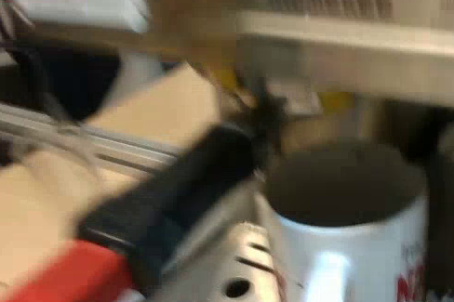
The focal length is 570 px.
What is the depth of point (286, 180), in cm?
29.7
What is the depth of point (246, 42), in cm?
17.0
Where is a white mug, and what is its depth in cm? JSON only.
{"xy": [342, 206], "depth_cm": 31.3}
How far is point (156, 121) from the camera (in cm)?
64.9
